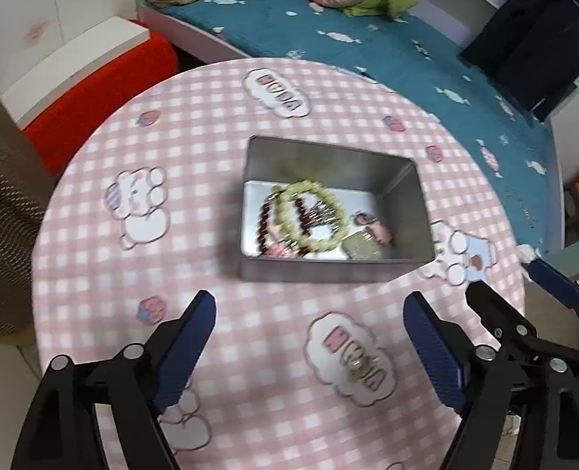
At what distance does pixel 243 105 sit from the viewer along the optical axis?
298 millimetres

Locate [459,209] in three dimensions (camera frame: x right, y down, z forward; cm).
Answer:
(20.8, -3.0, 30.6)

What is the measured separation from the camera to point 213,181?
25.8 centimetres

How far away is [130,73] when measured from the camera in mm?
813

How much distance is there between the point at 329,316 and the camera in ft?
0.765

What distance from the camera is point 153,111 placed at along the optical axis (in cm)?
27.3

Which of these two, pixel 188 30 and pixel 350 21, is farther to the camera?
pixel 350 21

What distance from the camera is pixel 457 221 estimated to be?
29.9 centimetres

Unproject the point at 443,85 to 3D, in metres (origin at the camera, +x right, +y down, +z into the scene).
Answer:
(0.618, -0.601, 0.913)

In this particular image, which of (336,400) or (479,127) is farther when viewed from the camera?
(479,127)

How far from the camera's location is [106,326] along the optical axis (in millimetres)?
192

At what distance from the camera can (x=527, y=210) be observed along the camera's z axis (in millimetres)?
730

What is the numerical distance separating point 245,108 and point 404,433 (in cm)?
37.5

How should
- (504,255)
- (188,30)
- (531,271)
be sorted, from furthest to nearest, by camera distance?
1. (188,30)
2. (504,255)
3. (531,271)

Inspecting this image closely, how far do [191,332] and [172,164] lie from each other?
0.677 feet

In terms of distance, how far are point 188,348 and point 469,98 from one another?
51.30 inches

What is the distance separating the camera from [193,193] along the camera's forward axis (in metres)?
0.249

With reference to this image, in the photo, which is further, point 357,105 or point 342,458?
point 357,105

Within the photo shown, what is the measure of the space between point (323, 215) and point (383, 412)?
19.3 centimetres

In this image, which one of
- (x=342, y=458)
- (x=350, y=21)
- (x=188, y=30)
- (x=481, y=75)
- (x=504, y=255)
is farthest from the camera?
(x=481, y=75)

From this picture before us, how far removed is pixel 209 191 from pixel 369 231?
0.154m

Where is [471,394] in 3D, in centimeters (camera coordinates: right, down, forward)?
(5.0, 4.6, 5.9)

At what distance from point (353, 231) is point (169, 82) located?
10.99 inches
